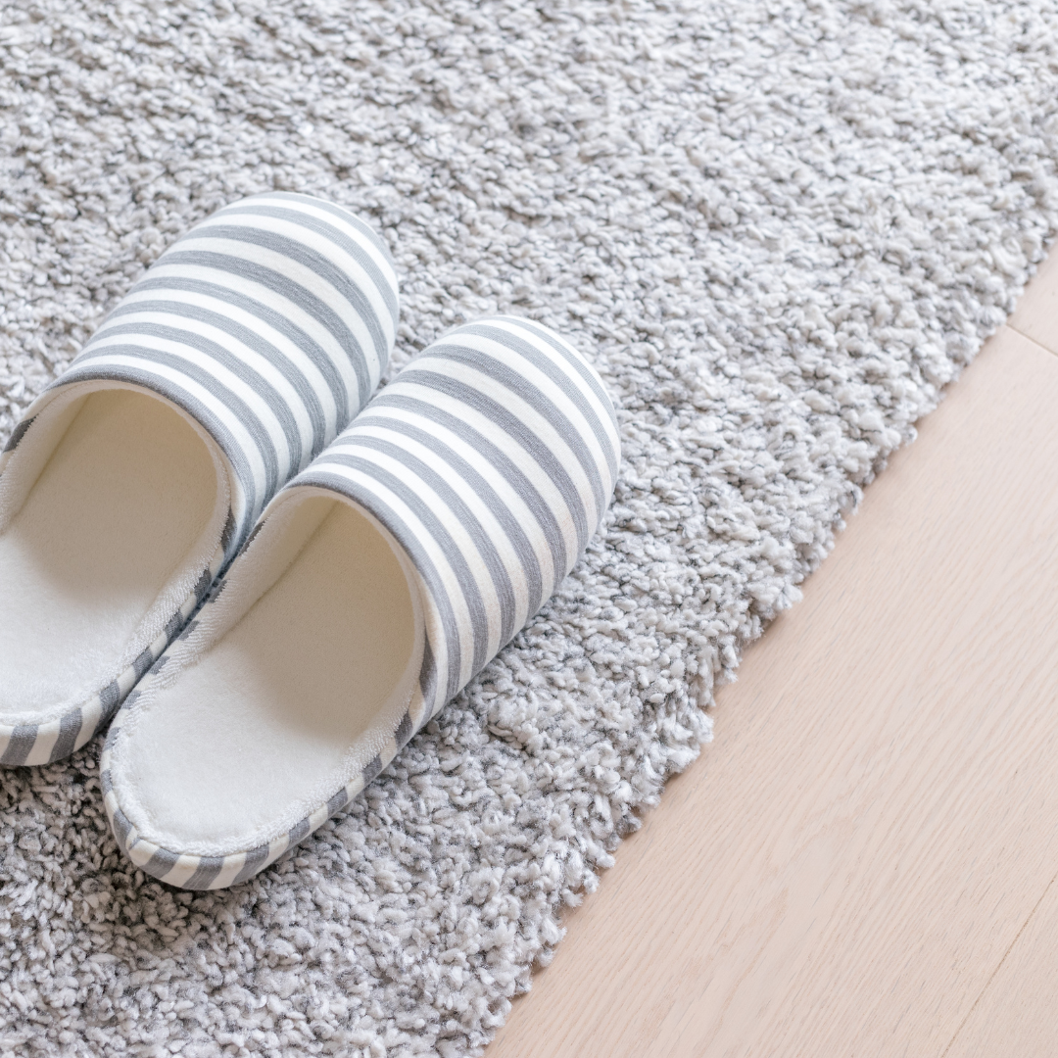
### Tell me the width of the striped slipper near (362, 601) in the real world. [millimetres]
94 mm

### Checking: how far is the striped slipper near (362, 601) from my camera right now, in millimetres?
592 mm

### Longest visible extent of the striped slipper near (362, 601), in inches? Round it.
10 in

